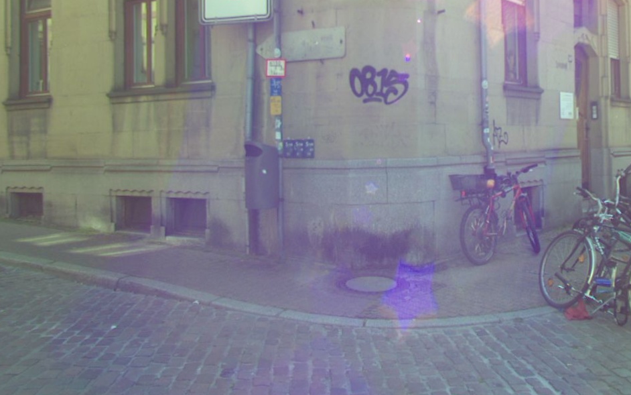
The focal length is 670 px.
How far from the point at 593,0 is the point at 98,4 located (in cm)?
819

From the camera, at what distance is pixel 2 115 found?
10.7 metres

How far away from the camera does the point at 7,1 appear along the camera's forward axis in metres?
10.6

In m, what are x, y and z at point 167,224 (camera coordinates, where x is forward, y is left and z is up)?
(8.79, 1.84, -0.31)

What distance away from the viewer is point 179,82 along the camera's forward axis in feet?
28.9

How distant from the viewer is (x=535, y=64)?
9.29 meters

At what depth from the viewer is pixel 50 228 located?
32.0 feet

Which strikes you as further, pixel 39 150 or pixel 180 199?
pixel 39 150

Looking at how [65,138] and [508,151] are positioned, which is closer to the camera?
[508,151]

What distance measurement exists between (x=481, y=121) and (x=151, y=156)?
4254 mm

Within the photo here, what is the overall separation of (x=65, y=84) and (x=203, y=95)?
2765mm

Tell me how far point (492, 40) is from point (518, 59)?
133cm

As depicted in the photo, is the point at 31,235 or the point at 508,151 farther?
the point at 31,235

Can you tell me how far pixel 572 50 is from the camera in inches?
397

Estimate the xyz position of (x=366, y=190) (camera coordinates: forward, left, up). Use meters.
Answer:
(7.05, -0.54, 0.07)

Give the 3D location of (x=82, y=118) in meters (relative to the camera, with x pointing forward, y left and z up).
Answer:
(9.65, 3.23, 1.10)

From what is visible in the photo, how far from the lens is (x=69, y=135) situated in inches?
388

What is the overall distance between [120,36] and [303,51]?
324 centimetres

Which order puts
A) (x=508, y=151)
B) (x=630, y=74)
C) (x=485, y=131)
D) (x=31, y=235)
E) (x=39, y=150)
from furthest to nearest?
1. (x=630, y=74)
2. (x=39, y=150)
3. (x=31, y=235)
4. (x=508, y=151)
5. (x=485, y=131)

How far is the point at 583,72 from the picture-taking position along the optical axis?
11.3m

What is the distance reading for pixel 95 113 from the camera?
9460mm

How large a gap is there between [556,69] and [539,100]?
801mm

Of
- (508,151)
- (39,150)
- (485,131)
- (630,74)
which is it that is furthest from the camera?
(630,74)
